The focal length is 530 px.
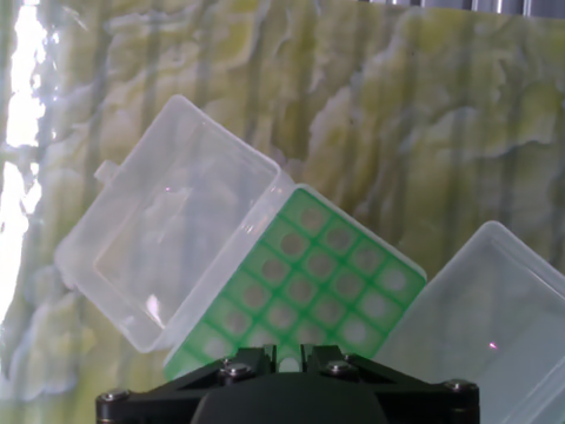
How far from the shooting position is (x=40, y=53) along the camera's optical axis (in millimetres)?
417

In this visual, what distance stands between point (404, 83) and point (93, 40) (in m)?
0.241

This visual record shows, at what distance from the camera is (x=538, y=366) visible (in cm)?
39.0

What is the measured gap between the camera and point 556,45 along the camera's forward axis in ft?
1.303

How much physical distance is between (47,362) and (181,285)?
11.9 centimetres

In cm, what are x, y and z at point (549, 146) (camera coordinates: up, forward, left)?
(4.9, 39.7, -20.1)

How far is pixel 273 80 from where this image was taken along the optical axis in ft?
1.339

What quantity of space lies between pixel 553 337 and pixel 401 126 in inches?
7.55

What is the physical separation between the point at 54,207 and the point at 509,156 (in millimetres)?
349

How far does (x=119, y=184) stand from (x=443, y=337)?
27.2 cm

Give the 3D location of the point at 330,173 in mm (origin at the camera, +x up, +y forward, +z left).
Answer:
(29, 406, -37)

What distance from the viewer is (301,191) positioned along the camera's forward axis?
0.274 metres

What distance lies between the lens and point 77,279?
1.365ft

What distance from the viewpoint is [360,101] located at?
0.405 metres

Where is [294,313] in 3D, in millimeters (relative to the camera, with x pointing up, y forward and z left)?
(-52, 272, -6)

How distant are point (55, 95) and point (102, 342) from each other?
7.59 inches

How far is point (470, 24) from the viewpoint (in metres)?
0.401

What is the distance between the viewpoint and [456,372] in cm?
39.7
